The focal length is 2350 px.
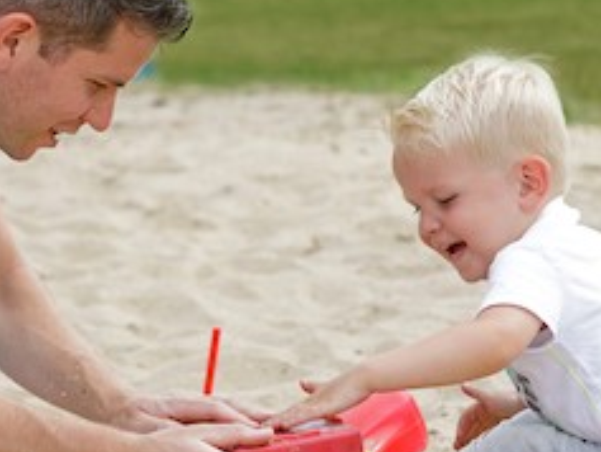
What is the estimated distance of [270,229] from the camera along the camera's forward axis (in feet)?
21.3

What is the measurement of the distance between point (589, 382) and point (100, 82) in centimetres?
94

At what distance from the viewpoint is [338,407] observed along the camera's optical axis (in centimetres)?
349

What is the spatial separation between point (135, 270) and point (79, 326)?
0.58m

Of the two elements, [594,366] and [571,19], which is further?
[571,19]

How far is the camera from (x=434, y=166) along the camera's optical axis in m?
3.70

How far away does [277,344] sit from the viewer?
17.3 feet

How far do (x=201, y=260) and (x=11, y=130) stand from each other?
266 centimetres

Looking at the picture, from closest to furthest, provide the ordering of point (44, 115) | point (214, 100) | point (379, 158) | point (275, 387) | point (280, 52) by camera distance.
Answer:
point (44, 115)
point (275, 387)
point (379, 158)
point (214, 100)
point (280, 52)

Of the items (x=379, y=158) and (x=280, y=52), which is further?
(x=280, y=52)

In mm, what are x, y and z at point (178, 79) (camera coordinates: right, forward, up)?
(-510, 9831, 612)

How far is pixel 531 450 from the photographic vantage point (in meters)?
3.82

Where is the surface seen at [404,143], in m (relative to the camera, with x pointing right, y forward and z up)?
(0.16, 3.70, 0.13)

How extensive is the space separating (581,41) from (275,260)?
17.2 feet

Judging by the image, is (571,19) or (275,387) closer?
(275,387)

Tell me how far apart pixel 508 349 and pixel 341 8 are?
32.0ft

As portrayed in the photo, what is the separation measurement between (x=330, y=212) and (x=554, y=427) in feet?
9.43

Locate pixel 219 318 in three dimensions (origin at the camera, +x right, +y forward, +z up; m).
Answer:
(-0.19, 5.49, -0.22)

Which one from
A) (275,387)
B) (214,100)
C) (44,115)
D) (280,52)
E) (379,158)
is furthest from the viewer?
(280,52)

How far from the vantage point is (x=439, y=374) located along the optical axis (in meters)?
3.49

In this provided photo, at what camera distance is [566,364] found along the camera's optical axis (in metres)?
3.74

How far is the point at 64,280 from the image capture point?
5.88 metres

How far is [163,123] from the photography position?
8.58 meters
